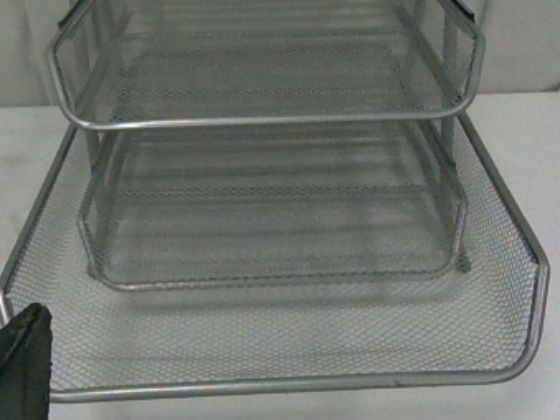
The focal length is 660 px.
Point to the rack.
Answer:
[265,109]

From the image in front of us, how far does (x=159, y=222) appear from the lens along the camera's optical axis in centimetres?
52.7

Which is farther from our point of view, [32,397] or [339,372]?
[339,372]

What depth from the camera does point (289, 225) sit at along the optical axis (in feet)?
1.728

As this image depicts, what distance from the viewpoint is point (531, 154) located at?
0.628 m

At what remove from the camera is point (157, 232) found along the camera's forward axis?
0.518m

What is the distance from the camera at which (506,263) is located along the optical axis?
34.2 cm

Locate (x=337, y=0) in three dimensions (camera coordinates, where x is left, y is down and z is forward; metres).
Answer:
(-0.058, -0.211, 0.653)

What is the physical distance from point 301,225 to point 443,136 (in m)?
0.130

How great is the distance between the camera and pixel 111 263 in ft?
1.587

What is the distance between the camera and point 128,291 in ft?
1.443

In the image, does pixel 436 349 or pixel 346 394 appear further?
pixel 346 394

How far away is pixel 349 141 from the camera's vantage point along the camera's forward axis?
2.040 feet

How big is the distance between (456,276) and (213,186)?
0.212 m

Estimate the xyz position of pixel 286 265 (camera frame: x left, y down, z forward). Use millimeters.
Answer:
(-4, 40, 490)

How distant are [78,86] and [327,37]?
32.2 cm

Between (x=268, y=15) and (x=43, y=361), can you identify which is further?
(x=268, y=15)

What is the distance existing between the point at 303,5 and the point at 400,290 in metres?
0.326
